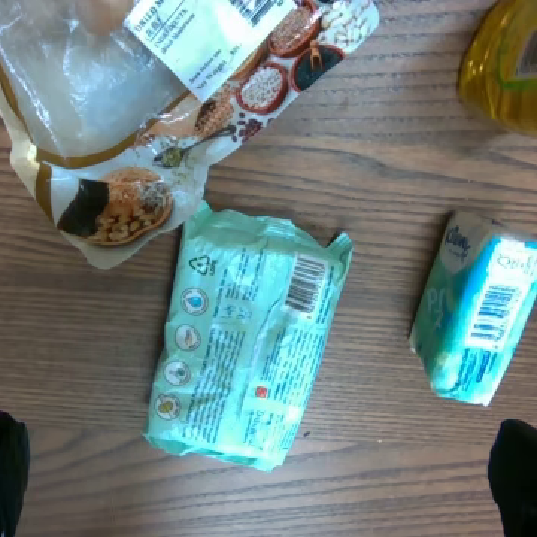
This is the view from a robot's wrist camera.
**Which way do you tap the green packet seen at x=258, y=281, left or right in this view, to open the gap between it and the small blue tissue pack seen at x=494, y=261?**
left

**From the middle of the image, which direction, right or left, should a sideways sweep go so that it meets the small blue tissue pack seen at x=494, y=261 on its way to the border?**
right

